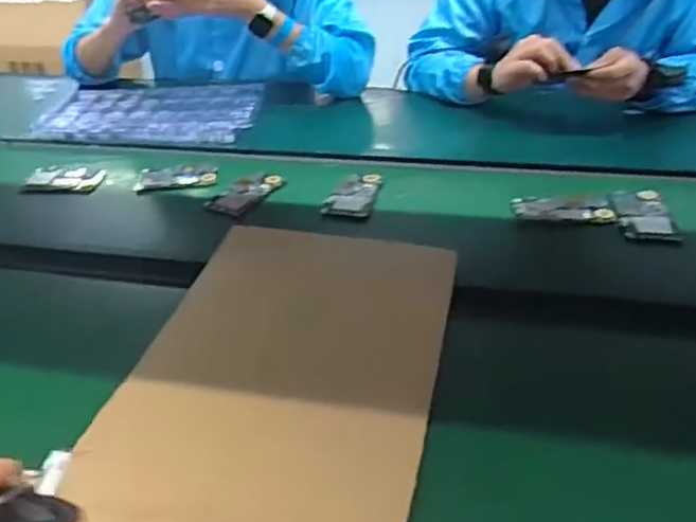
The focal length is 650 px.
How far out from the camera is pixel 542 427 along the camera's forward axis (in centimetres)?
127.6

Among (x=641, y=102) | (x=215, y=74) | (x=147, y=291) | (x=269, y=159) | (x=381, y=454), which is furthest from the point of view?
(x=215, y=74)

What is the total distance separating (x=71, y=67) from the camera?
130.7 cm

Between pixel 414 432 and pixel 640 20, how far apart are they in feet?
3.278

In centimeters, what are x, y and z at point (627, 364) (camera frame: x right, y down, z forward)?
(45.9, 17.1, 111.0)

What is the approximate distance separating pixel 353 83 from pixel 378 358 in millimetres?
784

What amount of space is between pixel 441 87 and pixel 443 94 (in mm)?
17

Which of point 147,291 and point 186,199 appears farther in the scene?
point 186,199

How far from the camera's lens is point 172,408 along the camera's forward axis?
23.81 inches

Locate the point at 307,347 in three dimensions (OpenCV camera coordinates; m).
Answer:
(-0.042, 0.088, 0.658)

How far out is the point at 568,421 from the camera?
4.043 ft

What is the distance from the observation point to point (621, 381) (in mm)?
1126

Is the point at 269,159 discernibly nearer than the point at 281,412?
No

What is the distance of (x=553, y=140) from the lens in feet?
4.267

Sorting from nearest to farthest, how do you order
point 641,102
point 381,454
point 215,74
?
point 381,454
point 641,102
point 215,74

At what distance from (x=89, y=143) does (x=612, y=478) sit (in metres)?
1.049

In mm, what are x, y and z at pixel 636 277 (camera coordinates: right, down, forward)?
(404, 24, 946)

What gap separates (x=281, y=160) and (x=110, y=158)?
0.294m

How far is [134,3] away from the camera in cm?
108.1

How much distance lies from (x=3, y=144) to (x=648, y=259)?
3.506ft

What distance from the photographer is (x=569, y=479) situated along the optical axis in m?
1.182

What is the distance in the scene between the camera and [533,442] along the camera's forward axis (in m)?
1.291

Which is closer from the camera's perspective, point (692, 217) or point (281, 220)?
point (281, 220)
